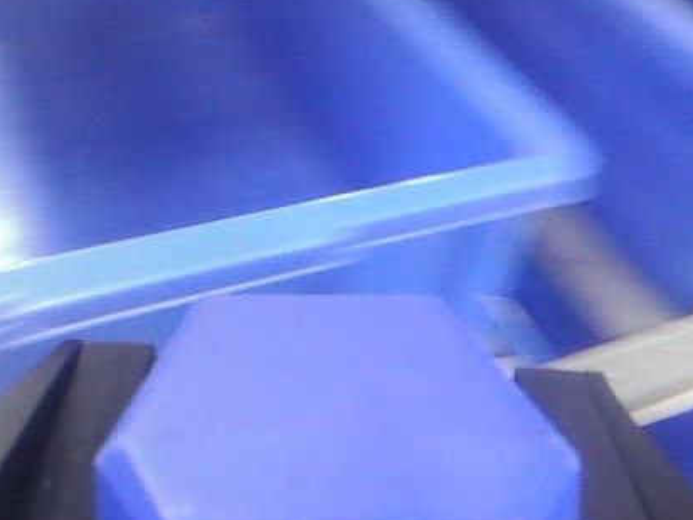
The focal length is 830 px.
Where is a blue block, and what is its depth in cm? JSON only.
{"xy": [327, 475], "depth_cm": 7.4}
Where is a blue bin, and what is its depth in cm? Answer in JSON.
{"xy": [682, 31], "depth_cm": 43.5}
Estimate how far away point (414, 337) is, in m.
0.102
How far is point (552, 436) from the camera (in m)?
0.080
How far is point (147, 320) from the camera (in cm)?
28.9
